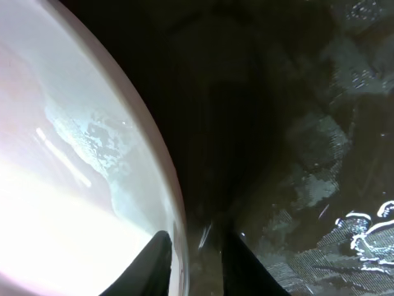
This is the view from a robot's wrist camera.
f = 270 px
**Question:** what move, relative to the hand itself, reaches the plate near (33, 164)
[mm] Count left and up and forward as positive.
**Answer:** 68, 18, 26

